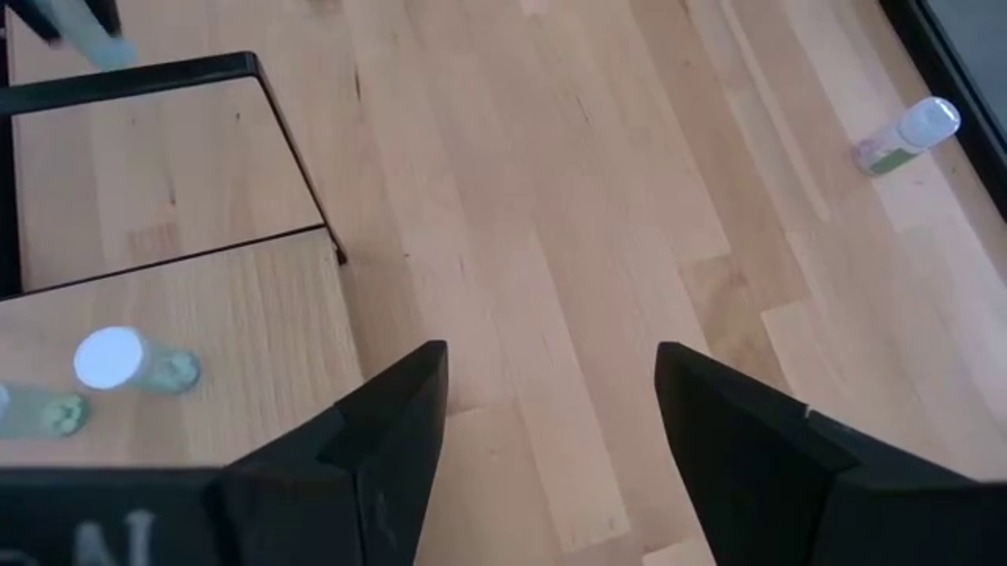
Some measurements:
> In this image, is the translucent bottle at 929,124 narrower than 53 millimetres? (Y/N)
Y
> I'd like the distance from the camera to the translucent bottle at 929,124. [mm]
about 364 millimetres
